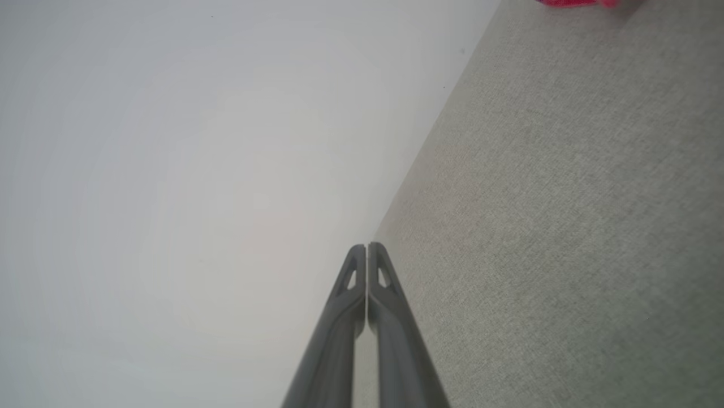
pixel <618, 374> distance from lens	11.6 centimeters.
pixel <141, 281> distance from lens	55.9 centimeters.
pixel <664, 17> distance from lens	13.4 centimeters.
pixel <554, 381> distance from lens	13.8 centimeters.
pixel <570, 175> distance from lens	16.1 centimeters.
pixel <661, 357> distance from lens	10.4 centimeters.
